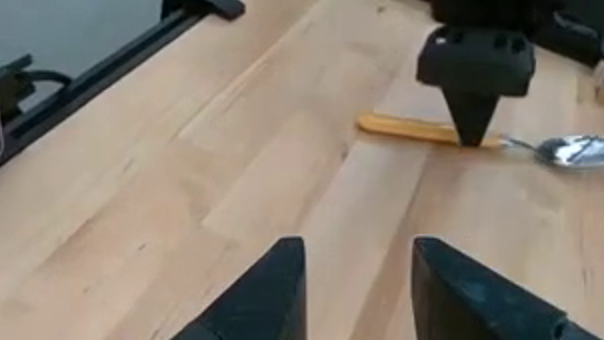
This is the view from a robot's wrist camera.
far object the spot at column 599, row 77 vs the spot at column 329, row 335: The spot at column 599, row 77.
depth of the spot at column 381, row 285: 33 centimeters.
shallower of the spot at column 457, row 257 and the spot at column 587, row 83: The spot at column 457, row 257.
Euclidean the spot at column 457, row 257–the spot at column 329, row 335: 21 centimeters.
viewer distance to the spot at column 191, row 13: 49 centimeters.
camera-to-spot at column 129, row 55 distance: 43 centimeters.
dist the spot at column 599, row 77 to the spot at column 381, row 285: 35 centimeters.
point-to-point distance the spot at column 129, row 55–the spot at column 191, row 13: 8 centimeters.
